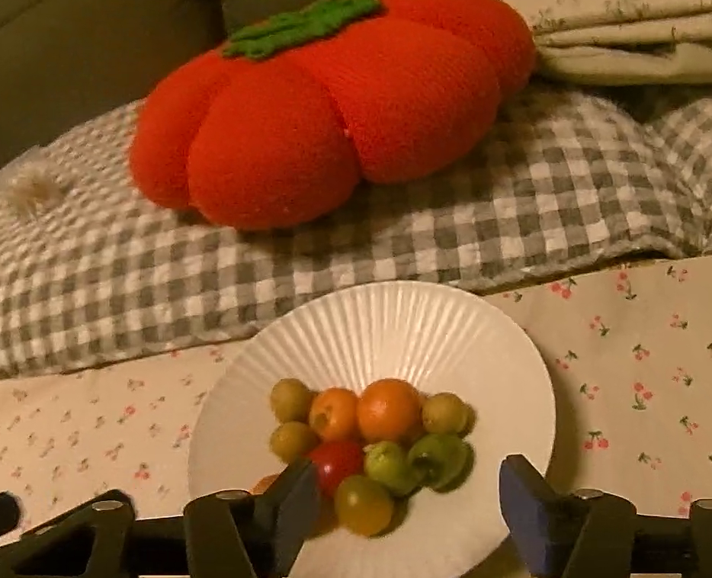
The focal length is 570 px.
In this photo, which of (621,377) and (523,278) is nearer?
(621,377)

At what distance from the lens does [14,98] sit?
92.0 centimetres

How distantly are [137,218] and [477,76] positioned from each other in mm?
332

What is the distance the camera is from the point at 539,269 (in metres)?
0.376

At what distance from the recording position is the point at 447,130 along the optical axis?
0.380m

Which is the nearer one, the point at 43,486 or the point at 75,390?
the point at 43,486

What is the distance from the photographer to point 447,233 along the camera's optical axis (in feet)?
1.337

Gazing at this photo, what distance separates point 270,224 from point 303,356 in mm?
101

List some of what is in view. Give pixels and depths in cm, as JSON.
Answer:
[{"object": "glossy ribbed plate", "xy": [378, 325], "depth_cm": 37.2}, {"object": "pumpkin cushion", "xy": [326, 104], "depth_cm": 38.2}]

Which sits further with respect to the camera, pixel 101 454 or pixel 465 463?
pixel 101 454

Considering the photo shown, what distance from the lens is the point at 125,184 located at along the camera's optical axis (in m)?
0.593

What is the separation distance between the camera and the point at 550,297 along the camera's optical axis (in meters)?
0.365

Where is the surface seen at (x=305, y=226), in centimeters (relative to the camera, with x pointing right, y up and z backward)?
(-4.0, 4.9, -44.5)

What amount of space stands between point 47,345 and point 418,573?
0.412m

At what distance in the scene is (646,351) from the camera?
12.74 inches

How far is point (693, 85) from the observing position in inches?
18.29

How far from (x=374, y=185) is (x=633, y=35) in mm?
284

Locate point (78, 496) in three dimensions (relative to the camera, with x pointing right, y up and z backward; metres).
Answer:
(-0.219, -0.154, -0.382)
